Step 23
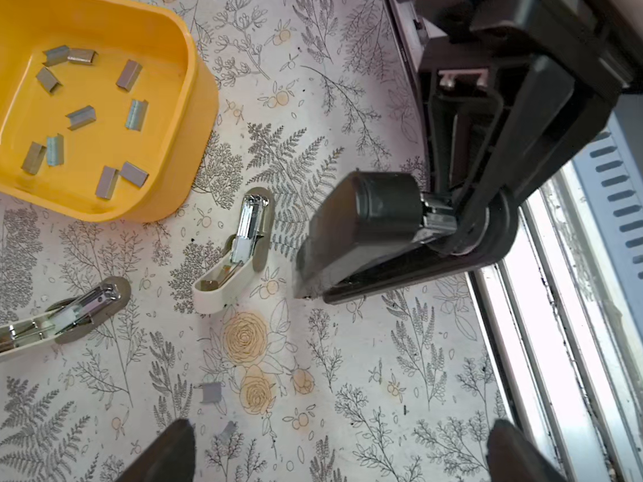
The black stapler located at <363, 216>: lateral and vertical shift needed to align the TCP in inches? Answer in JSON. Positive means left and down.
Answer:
{"left_in": -0.3, "down_in": -1.3}
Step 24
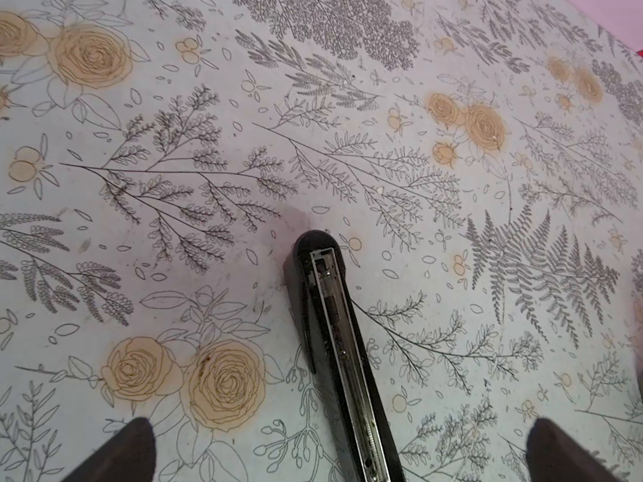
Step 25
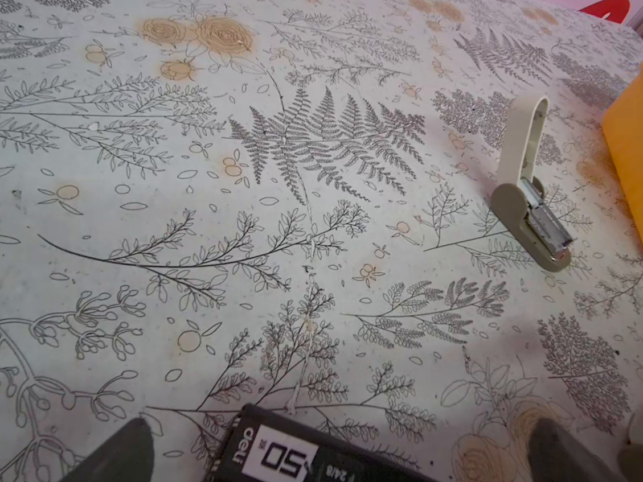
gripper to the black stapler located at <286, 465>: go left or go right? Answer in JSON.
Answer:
{"value": "left"}
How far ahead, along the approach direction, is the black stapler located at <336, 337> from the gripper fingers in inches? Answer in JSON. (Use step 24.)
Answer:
{"value_in": 3.2}
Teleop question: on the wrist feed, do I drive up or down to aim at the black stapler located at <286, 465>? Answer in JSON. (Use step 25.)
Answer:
{"value": "down"}
